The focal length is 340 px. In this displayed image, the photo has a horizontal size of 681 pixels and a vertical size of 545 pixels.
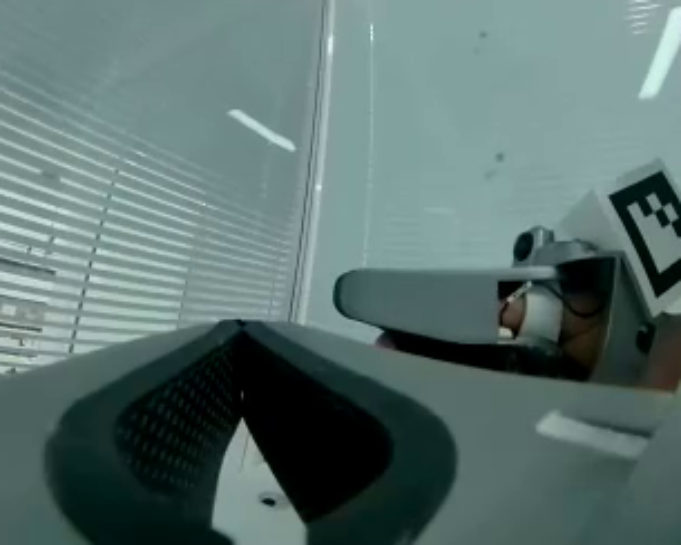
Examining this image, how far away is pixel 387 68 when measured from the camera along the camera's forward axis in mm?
897

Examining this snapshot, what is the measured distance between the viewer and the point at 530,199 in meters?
0.747

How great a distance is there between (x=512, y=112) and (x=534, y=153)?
4.47 inches

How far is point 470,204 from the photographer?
0.803 m

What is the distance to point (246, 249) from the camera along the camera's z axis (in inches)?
30.43

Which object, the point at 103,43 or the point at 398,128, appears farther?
the point at 398,128

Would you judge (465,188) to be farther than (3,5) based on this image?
Yes

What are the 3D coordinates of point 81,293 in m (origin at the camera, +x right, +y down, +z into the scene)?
(-0.388, 0.058, 0.434)

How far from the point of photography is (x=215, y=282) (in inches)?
27.45

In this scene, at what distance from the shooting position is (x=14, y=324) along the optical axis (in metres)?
0.347

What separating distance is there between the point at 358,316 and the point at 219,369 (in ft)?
0.248

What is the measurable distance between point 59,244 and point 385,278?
1.564ft

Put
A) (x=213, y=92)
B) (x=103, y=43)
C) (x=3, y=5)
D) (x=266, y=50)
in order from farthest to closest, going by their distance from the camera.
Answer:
(x=266, y=50) > (x=213, y=92) > (x=103, y=43) > (x=3, y=5)

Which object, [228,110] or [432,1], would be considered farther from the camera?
[432,1]

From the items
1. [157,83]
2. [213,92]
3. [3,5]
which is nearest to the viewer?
[3,5]

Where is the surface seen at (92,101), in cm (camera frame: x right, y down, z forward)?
(-37.8, -24.8, 37.7)

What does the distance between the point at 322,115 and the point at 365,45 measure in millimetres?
274

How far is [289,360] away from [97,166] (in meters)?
0.509

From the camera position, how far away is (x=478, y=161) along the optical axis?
2.608ft

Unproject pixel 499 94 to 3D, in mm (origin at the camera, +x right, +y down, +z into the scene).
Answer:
(421, -408, 769)

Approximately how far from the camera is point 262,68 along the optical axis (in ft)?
2.393

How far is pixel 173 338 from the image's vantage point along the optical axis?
9.8 centimetres

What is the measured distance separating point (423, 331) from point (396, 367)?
6.9 centimetres
